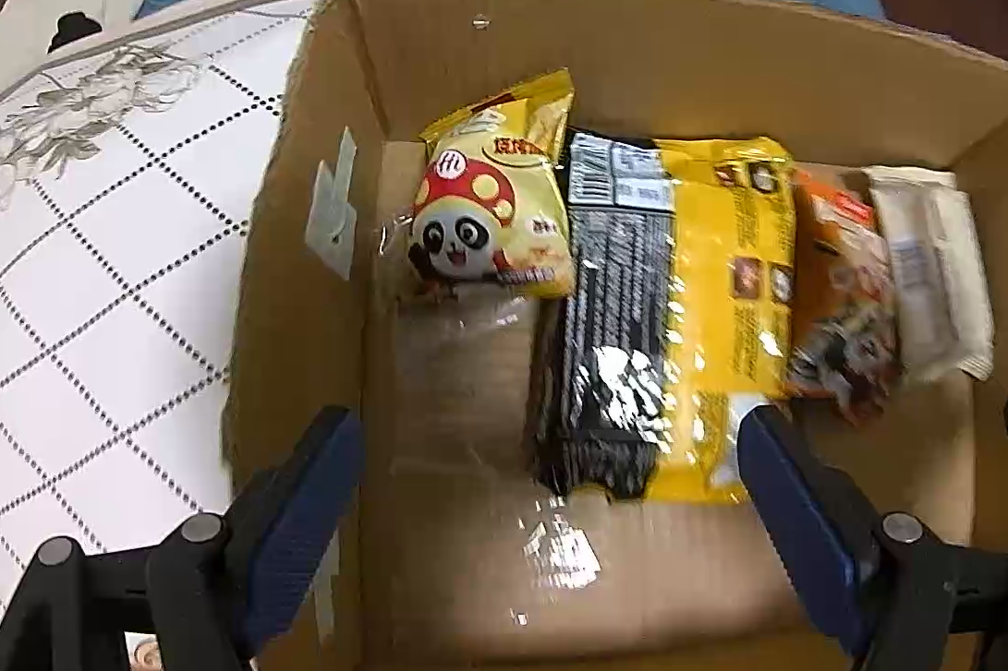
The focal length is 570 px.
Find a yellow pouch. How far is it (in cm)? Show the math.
Position in the image: (489, 210)
Opposite edges: (420, 183), (556, 183)
Size in the image = 556 - 420 = 136 px
True size ≈ 4.9 cm
Distance from the camera = focal length · true size / size in the image = 570 · 4.9 / 136 = 20.5 cm
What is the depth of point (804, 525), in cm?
7.7
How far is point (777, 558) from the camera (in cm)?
21.4
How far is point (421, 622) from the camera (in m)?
0.195
